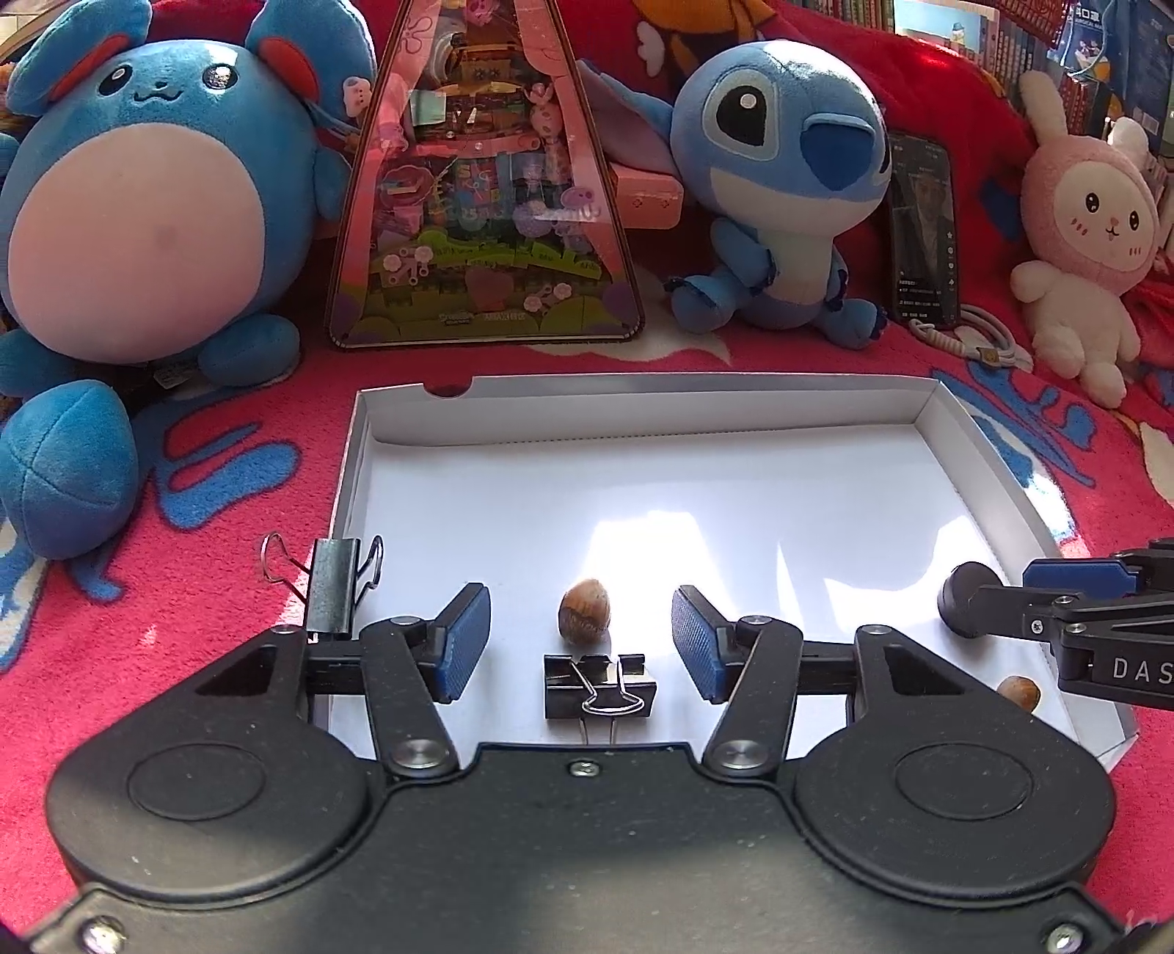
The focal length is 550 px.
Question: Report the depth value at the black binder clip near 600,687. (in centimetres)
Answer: 15 centimetres

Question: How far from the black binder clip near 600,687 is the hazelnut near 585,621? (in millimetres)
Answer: 23 millimetres

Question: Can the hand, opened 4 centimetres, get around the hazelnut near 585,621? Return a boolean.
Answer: True

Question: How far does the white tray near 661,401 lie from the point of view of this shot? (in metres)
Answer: 0.24 metres

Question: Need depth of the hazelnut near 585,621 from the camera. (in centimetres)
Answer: 17 centimetres

